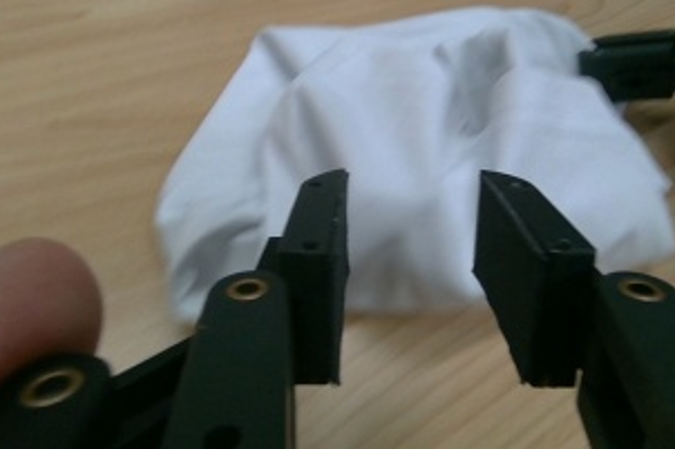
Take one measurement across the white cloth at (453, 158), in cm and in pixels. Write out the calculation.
True size ≈ 17.3 cm
Edges: (164, 187), (638, 140)
Size in pixels = √((638 - 164)² + (187 - 140)²) = 476 px
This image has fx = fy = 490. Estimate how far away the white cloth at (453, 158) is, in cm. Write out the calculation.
Depth = focal length · true size / size in pixels = 490 · 17.3 / 476 = 17.8 cm
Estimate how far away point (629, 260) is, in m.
0.167
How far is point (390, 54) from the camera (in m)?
0.186
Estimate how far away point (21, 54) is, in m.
0.185
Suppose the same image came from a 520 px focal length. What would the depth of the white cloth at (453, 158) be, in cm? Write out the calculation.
Depth = focal length · true size / size in pixels = 520 · 17.3 / 476 = 18.9 cm
